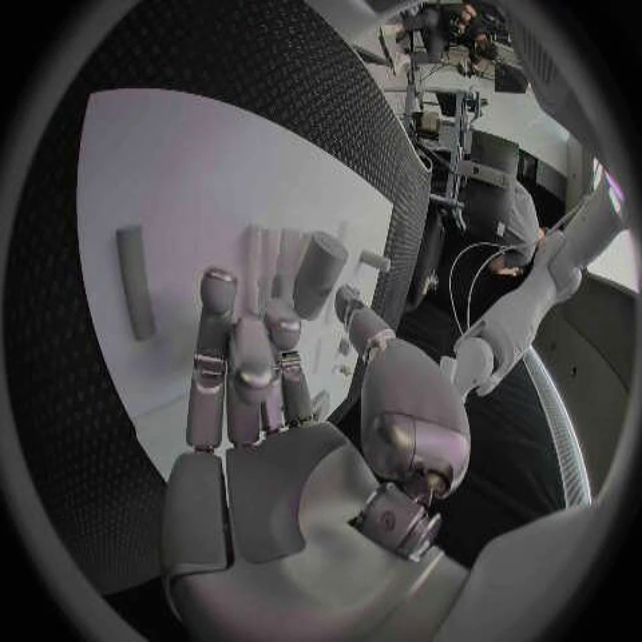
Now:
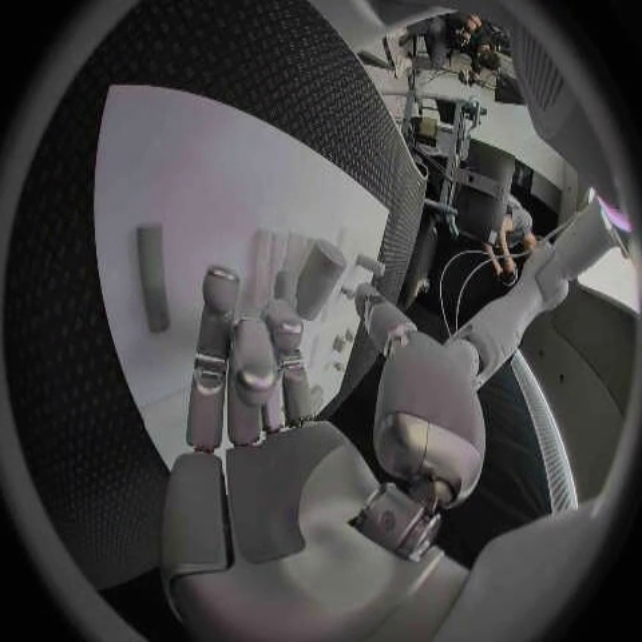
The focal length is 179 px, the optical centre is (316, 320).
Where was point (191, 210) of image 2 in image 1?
[175, 210]
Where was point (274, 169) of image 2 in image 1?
[264, 161]
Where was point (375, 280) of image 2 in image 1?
[381, 278]
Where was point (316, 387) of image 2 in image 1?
[323, 391]
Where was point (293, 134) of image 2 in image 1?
[284, 124]
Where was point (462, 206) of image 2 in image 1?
[468, 199]
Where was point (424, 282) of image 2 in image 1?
[433, 279]
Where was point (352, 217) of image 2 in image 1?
[354, 211]
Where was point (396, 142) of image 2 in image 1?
[397, 133]
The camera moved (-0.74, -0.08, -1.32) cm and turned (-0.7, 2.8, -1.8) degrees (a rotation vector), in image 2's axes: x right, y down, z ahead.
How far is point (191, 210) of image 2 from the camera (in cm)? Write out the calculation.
In image 1: (175, 210)
Lens distortion: too large to triangulate
Depth ≈ 8.5 cm
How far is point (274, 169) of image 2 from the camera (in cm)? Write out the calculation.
In image 1: (264, 161)
Lens distortion: too large to triangulate
Depth ≈ 11.6 cm
